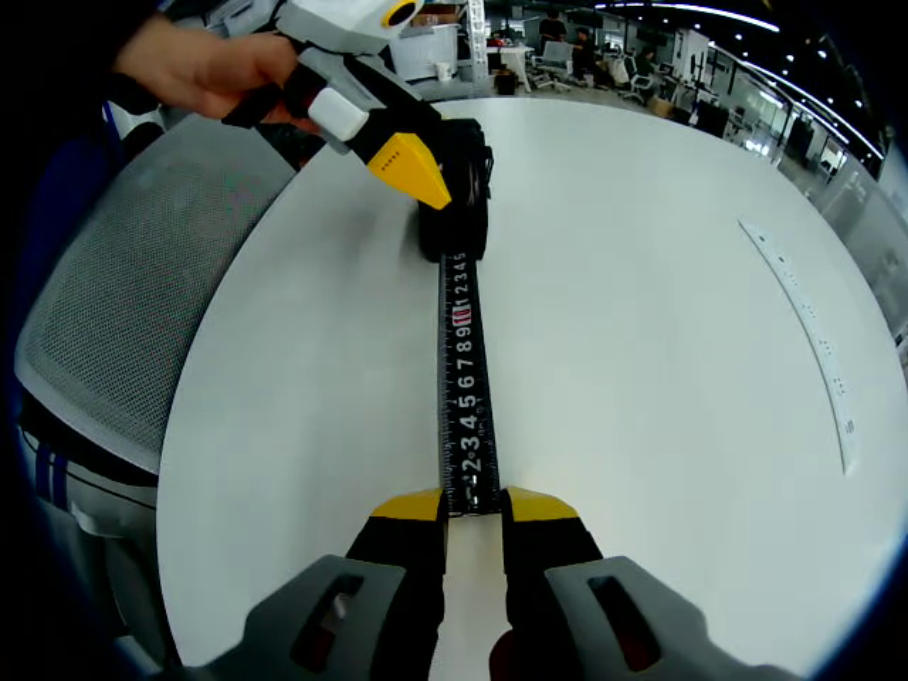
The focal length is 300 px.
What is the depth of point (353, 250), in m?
0.218
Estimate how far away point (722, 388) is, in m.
0.132
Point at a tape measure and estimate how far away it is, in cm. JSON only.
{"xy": [471, 485], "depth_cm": 10.8}
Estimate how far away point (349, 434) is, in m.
0.143
